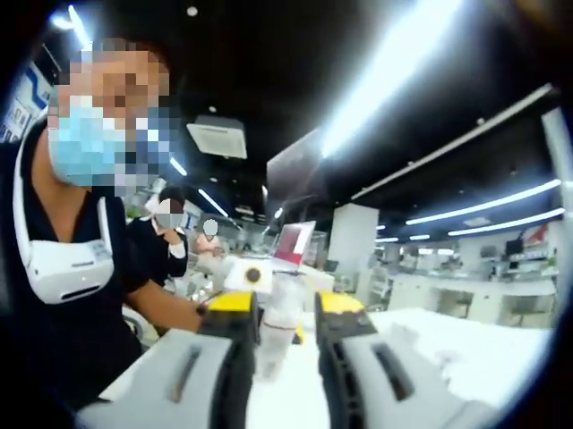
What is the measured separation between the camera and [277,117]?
93.75 inches

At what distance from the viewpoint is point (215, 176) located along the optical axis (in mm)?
4893

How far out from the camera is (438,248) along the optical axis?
13.457ft

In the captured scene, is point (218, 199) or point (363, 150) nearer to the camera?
point (363, 150)

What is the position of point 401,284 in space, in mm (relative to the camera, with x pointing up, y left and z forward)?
(-1158, -1822, 2383)

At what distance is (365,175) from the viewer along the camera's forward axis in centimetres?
359.9

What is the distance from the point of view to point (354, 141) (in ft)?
8.717

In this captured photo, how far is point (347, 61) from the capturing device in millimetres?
1307

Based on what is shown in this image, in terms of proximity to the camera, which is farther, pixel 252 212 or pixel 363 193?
pixel 252 212

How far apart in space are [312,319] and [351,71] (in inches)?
81.60

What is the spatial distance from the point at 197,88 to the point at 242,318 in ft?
8.763

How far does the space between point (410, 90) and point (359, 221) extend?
378.2cm

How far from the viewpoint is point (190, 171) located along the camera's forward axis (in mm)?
4707

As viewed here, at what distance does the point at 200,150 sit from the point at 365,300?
4.449m

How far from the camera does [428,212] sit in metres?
4.191

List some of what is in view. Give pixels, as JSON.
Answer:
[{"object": "white table", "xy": [465, 349]}]

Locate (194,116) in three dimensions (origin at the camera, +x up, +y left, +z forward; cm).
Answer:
(149.4, 143.2, 243.6)

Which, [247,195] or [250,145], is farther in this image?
[247,195]
